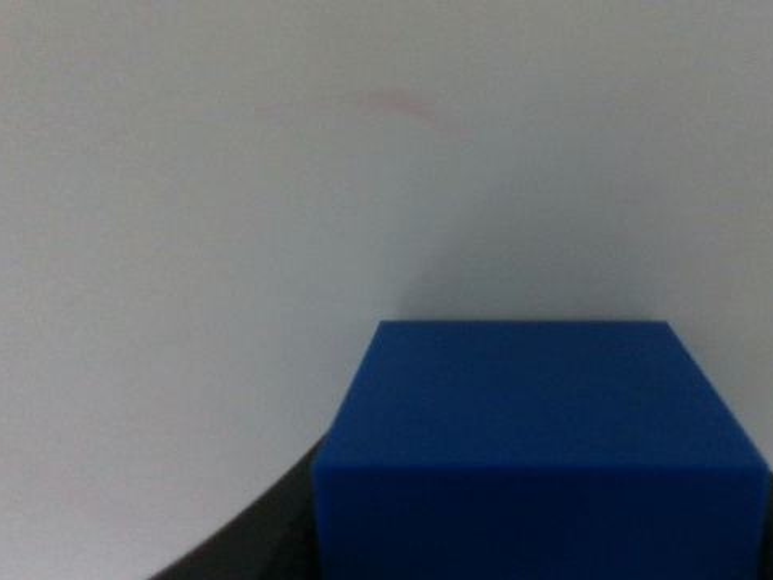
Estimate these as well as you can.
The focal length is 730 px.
what is distance of the blue cube to the camera
(Unit: centimeters)
=> Approx. 9 centimeters.
